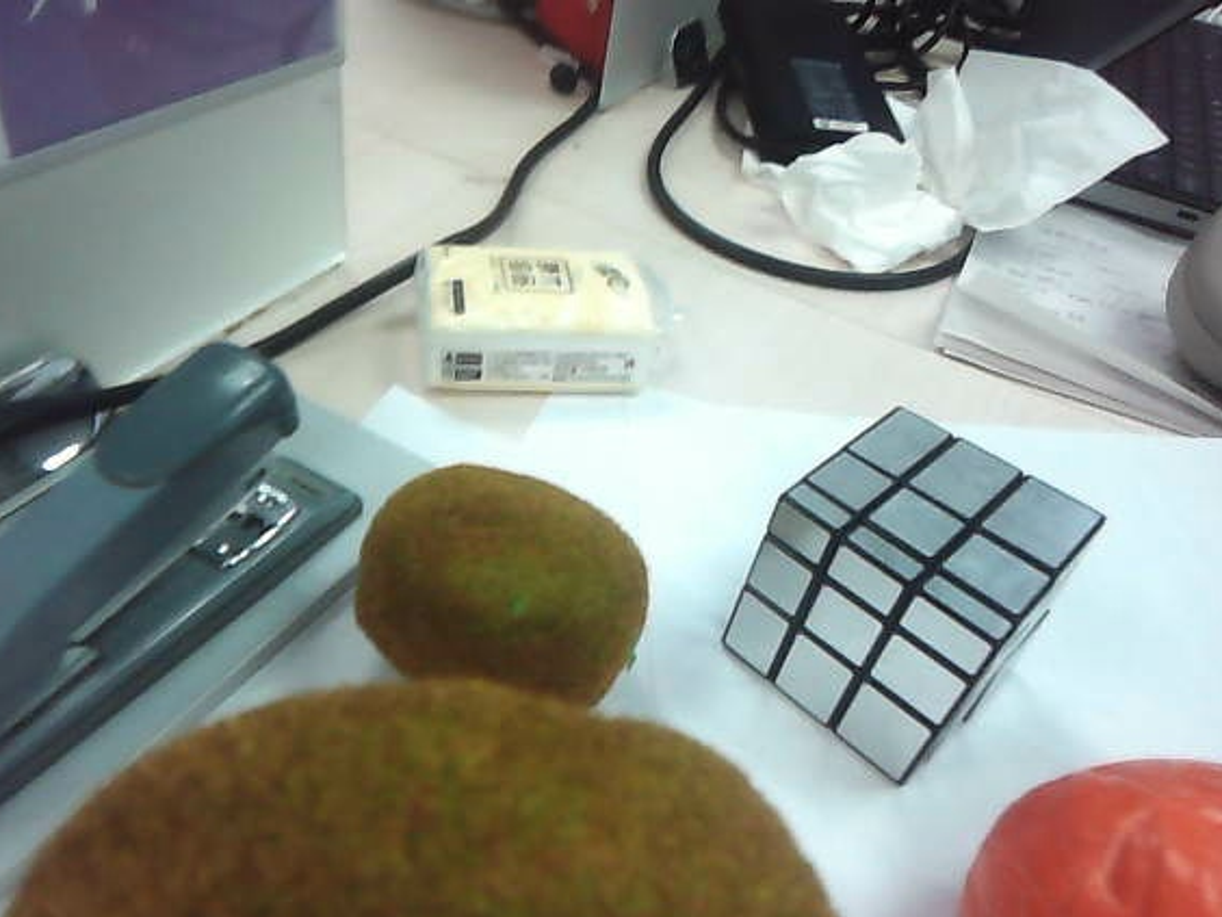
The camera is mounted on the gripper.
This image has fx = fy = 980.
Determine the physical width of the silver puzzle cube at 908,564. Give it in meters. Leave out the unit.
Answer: 0.058
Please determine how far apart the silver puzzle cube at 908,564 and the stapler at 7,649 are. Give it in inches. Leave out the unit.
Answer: 7.5
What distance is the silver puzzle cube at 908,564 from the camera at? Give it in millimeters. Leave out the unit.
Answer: 217
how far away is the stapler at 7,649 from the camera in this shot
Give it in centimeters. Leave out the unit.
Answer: 20.0
